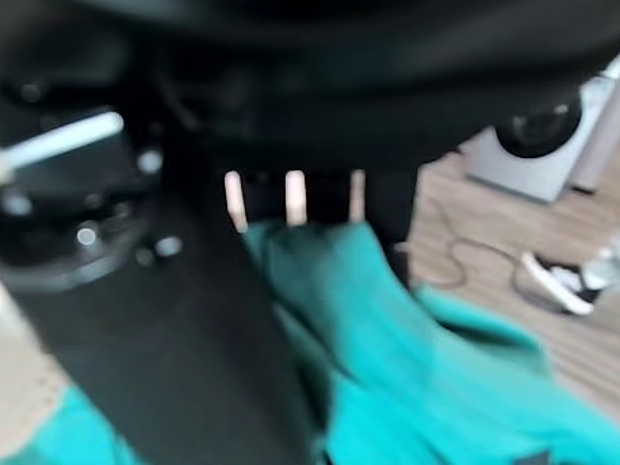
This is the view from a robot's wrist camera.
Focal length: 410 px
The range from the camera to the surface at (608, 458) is 3 in.
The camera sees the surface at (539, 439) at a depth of 3 in.
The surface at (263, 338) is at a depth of 3 in.
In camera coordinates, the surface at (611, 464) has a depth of 3 in.
